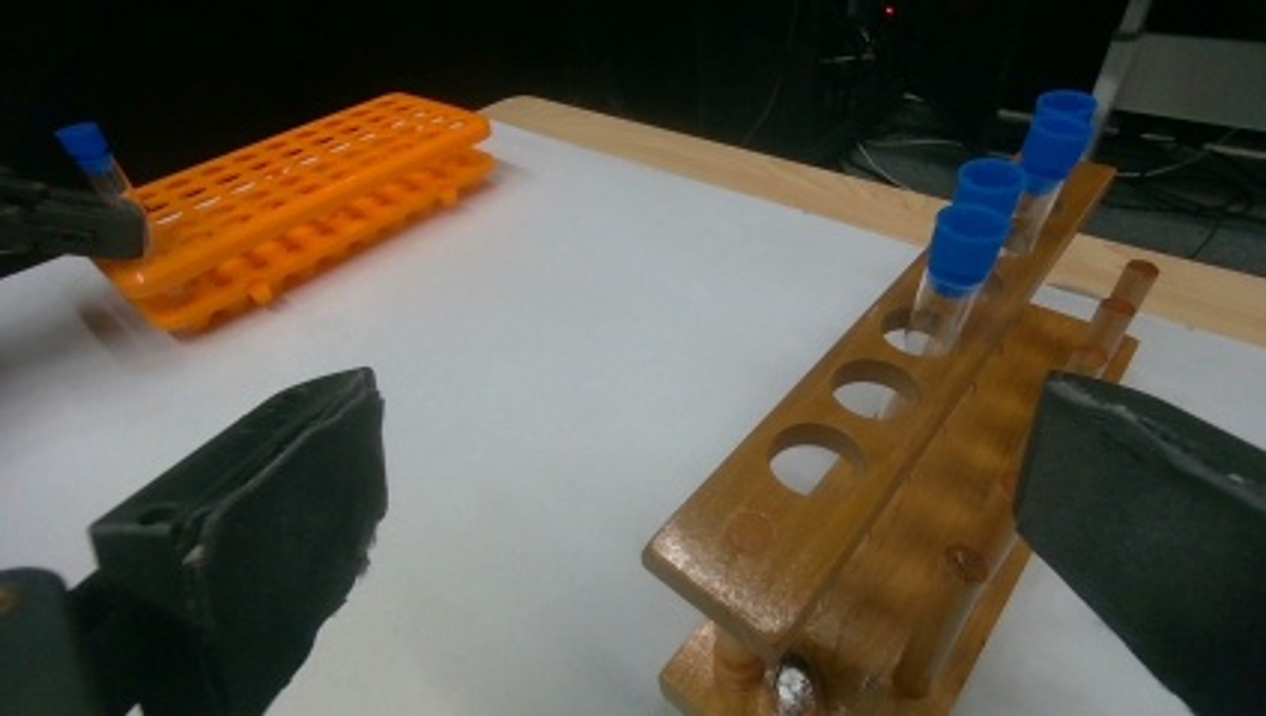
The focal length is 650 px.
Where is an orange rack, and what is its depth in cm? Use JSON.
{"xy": [276, 210], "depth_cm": 37.1}
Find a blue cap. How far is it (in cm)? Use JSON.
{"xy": [968, 234], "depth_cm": 16.0}
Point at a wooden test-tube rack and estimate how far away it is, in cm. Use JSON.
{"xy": [780, 577], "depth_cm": 13.3}
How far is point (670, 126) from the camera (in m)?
1.57
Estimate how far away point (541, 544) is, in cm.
24.3
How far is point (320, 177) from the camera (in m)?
0.40
